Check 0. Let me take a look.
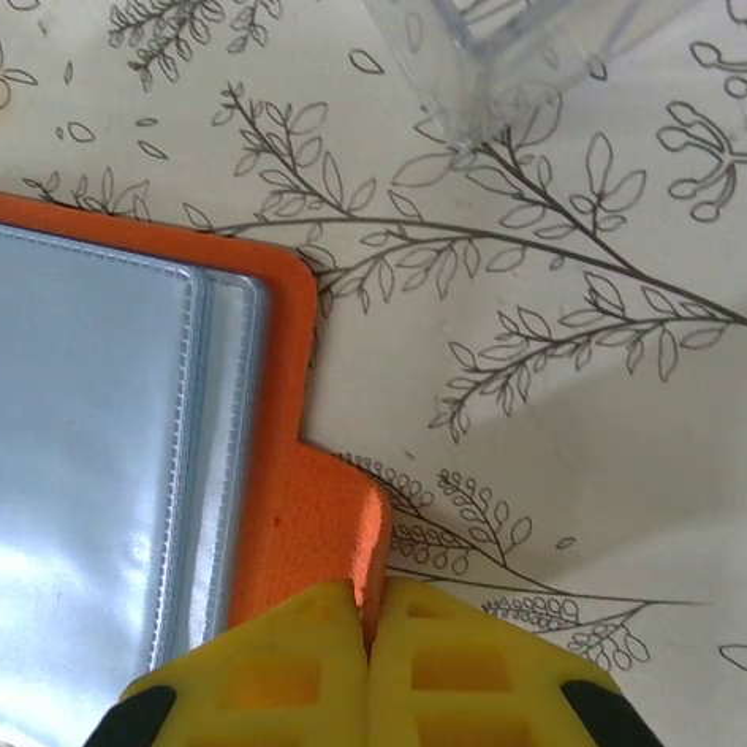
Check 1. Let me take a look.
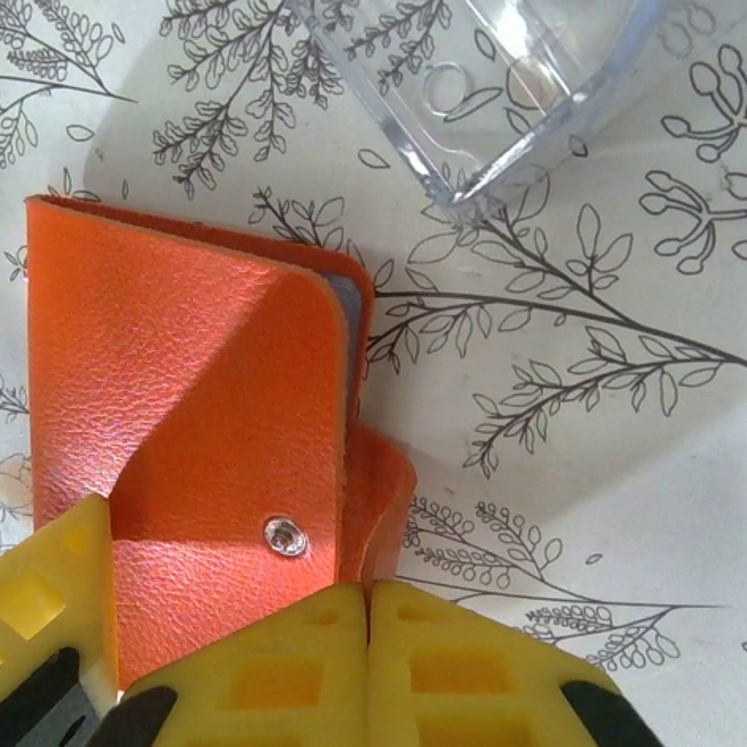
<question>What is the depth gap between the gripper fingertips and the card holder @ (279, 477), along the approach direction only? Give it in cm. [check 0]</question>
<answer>1.7 centimetres.</answer>
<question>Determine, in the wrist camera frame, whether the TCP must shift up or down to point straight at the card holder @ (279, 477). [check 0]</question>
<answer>Up.</answer>
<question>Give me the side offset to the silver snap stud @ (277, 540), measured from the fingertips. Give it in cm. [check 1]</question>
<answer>1.5 centimetres left.</answer>
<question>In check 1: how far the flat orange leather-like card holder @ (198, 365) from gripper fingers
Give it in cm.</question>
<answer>4.9 centimetres.</answer>
